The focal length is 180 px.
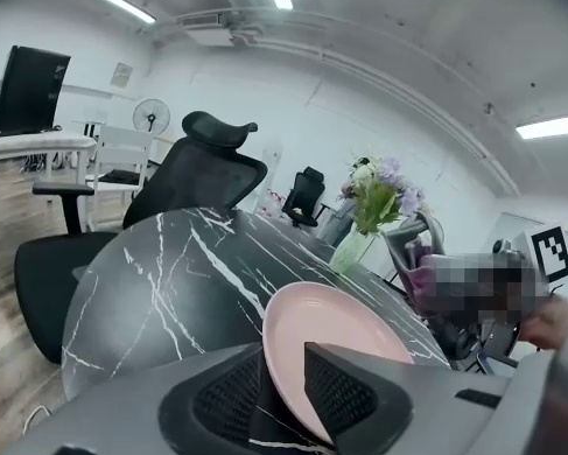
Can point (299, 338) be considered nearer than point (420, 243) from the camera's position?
No

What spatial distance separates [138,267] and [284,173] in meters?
2.936

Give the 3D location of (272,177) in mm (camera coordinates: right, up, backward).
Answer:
(-193, 837, -2953)

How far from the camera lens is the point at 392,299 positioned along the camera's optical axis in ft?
1.587

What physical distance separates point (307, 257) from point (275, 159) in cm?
274.1

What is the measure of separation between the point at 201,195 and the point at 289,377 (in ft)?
2.240

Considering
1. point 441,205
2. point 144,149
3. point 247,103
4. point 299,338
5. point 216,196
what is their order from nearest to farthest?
point 299,338, point 216,196, point 144,149, point 441,205, point 247,103

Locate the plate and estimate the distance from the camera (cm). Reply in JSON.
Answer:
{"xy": [317, 324], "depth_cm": 23.7}

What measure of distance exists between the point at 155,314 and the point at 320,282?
32.0 cm

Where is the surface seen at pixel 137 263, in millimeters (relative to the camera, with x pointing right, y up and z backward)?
(-200, -42, -193)

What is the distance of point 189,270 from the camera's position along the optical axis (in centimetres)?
23.2

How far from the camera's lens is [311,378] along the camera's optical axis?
0.084 m

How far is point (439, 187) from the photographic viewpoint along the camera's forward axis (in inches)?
96.33

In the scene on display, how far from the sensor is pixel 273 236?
1.681 feet

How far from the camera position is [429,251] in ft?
0.575

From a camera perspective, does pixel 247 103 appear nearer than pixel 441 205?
No

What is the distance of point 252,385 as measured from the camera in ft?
0.263

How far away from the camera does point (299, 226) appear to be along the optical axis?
2.764 metres
